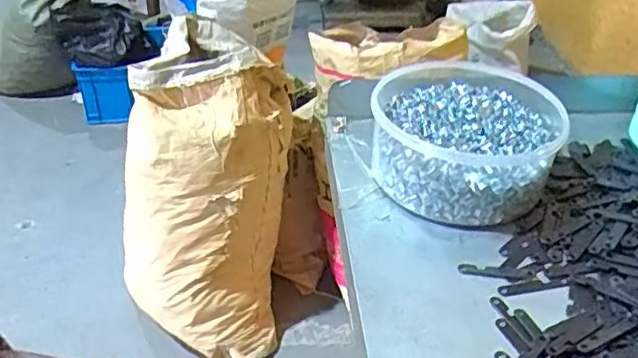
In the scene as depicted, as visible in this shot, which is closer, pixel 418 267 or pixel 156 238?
pixel 418 267

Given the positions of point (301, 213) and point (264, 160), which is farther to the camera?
point (301, 213)

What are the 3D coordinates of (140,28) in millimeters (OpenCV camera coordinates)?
(-630, -531, 2246)

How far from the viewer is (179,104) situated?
3.903 ft

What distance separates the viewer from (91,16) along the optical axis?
2109 mm

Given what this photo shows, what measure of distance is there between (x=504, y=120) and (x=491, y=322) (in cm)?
18.5

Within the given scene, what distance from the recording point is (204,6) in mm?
1522

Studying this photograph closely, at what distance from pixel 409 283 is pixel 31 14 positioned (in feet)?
6.593

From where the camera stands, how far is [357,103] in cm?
60.8

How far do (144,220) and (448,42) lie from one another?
711 millimetres

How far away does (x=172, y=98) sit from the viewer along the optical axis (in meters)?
1.192

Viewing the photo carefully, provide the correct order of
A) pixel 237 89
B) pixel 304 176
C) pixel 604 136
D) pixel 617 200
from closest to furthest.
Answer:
pixel 617 200
pixel 604 136
pixel 237 89
pixel 304 176

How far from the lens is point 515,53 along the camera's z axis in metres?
2.203

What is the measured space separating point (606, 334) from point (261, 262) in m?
1.011

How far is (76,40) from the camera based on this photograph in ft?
6.959

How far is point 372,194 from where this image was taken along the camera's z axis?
1.692ft

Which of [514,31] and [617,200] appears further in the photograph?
[514,31]

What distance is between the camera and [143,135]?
1.192 m

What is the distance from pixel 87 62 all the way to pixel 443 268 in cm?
201.2

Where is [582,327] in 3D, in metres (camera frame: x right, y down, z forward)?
(0.165, 0.093, 0.398)

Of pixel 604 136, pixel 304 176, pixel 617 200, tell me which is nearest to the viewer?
pixel 617 200

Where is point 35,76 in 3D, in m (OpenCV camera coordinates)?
(-0.997, -0.360, 2.238)

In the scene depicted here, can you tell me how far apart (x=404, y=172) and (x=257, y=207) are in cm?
82.0
